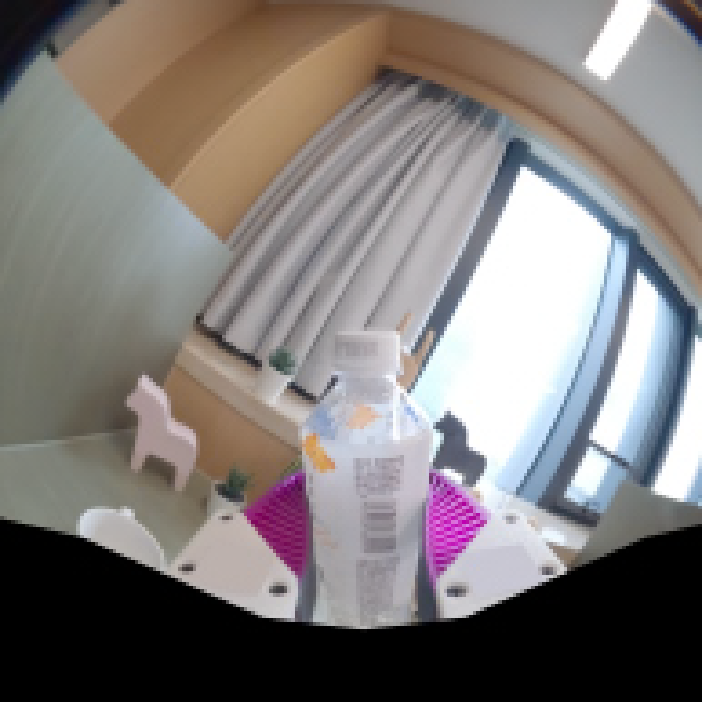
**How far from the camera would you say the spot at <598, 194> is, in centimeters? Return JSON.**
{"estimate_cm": 103.3}

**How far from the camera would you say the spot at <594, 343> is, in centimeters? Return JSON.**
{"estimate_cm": 111.0}

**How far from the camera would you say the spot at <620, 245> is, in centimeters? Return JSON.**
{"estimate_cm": 110.6}

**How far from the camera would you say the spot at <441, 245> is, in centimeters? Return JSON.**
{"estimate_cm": 92.4}

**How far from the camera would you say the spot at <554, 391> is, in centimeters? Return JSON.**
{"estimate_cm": 116.1}

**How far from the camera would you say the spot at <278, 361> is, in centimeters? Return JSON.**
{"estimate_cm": 56.3}

